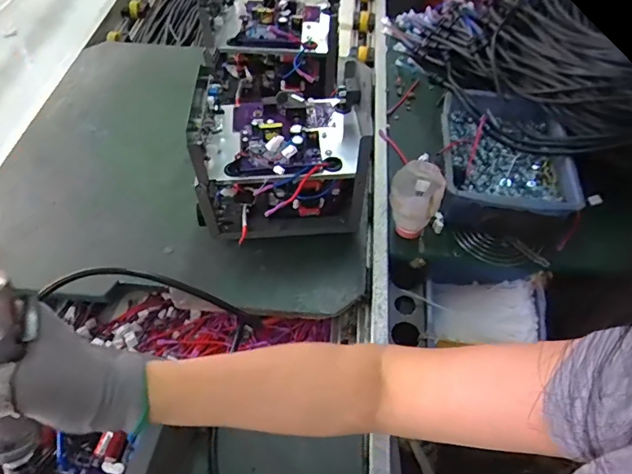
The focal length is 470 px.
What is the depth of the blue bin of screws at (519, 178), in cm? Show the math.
Edges: (441, 130), (585, 205)
Physical span ≈ 24.3 cm
Span in pixels = √((585 - 441)² + (205 - 130)²) = 162 px
Distance = focal length · physical span / span in pixels = 470 · 24.3 / 162 = 70.5 cm
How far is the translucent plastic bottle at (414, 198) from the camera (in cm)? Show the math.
Edges: (417, 159), (417, 238)
Physical span ≈ 10.8 cm
Span in pixels = 238 - 159 = 79 px
Distance = focal length · physical span / span in pixels = 470 · 10.8 / 79 = 64.3 cm
